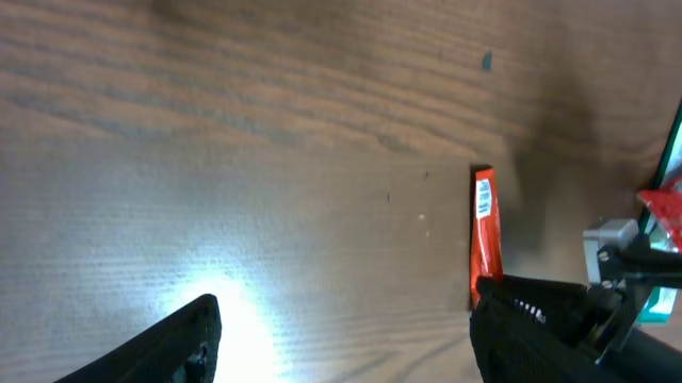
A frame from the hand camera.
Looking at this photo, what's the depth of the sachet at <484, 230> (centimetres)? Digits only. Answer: 31.4
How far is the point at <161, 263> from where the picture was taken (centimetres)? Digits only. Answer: 21.7
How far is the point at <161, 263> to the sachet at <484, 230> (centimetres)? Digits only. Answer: 26.1
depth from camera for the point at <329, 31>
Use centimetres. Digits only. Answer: 22.7
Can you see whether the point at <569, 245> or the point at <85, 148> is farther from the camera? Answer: point at <569, 245>
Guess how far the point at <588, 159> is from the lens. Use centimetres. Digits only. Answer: 36.1
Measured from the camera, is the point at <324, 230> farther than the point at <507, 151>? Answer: nope
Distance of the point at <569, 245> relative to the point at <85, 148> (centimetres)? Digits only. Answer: 44.4
